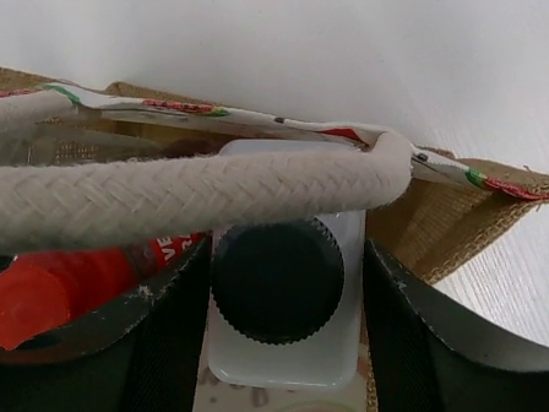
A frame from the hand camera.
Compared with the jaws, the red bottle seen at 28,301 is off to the left.
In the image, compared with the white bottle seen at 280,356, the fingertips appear higher.
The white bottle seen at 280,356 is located 1.3 inches from the end effector's fingertips.
